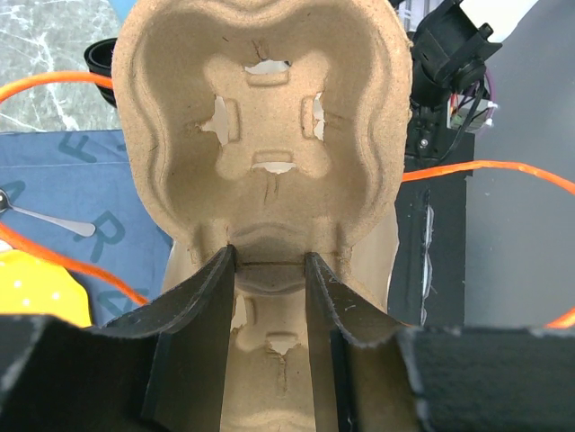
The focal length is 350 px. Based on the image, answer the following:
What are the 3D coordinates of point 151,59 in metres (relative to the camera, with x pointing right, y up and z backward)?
(-0.048, 0.057, -0.125)

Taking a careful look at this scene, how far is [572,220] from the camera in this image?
1.575 feet

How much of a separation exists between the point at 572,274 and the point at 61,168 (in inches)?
27.25

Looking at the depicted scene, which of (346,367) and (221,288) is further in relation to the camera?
(221,288)

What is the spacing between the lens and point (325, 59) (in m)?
0.142

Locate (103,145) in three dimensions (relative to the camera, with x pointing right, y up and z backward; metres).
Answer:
(-0.246, 0.098, -0.471)

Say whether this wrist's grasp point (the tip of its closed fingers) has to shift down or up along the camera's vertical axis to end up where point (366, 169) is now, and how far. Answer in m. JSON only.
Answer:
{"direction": "up", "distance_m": 0.036}

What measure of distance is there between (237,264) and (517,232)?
0.462 metres

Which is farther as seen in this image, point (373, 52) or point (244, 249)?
point (244, 249)

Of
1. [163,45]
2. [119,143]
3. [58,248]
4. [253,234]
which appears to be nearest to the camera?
[163,45]

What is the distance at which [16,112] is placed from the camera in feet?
1.577

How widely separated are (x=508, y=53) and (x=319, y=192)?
0.560 meters

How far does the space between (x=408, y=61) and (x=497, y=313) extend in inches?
17.17

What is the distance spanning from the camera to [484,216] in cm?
47.5

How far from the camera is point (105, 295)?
0.427 meters

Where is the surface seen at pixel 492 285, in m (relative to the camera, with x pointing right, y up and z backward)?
(0.269, -0.088, -0.454)

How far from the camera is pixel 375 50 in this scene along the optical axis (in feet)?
0.388

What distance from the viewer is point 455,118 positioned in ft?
1.654

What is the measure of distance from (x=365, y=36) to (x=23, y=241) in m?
0.469

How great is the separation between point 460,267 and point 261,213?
0.392 m

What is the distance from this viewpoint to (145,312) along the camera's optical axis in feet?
0.272

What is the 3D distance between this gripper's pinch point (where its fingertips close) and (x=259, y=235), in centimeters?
1.2

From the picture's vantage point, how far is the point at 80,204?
45.1cm

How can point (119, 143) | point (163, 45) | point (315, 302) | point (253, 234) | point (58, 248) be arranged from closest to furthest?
point (315, 302), point (163, 45), point (253, 234), point (58, 248), point (119, 143)

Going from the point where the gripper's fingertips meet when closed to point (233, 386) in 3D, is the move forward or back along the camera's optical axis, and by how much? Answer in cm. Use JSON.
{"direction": "forward", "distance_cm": 2.8}

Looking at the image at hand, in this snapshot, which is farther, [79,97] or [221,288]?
[79,97]

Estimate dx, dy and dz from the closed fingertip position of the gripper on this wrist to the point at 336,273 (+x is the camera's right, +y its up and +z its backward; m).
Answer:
(0.027, -0.006, -0.002)
